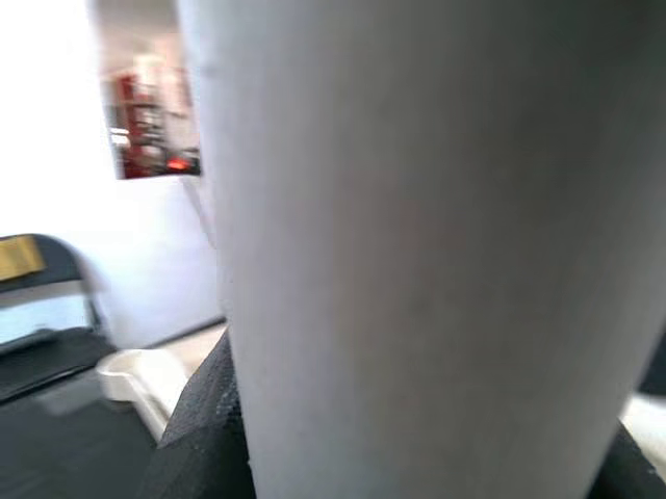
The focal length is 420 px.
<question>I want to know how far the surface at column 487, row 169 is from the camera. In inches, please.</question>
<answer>1.6 inches.</answer>
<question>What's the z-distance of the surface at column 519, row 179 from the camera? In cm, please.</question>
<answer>4.2 centimeters.</answer>
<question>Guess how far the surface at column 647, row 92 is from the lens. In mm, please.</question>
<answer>38 millimeters.</answer>
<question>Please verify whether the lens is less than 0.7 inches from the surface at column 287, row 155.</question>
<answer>No.</answer>
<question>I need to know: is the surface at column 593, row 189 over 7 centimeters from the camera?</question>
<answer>No.</answer>
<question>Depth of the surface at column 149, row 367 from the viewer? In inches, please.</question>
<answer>16.0 inches.</answer>
